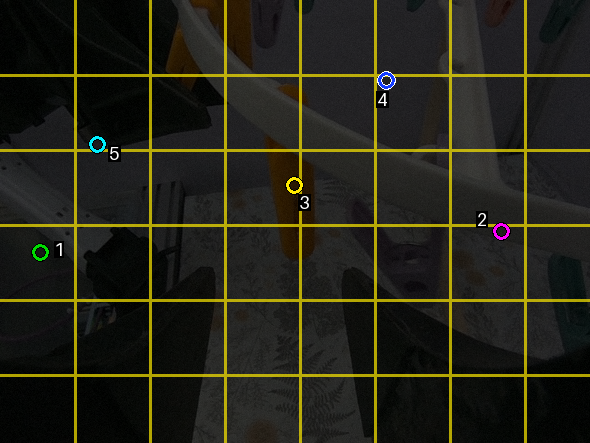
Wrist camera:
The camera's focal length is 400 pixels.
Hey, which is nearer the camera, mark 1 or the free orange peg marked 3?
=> free orange peg marked 3
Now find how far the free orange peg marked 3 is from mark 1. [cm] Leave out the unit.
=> 72.6
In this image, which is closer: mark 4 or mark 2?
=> mark 2
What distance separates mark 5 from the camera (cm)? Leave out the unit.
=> 74.6
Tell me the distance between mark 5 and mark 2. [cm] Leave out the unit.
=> 78.8
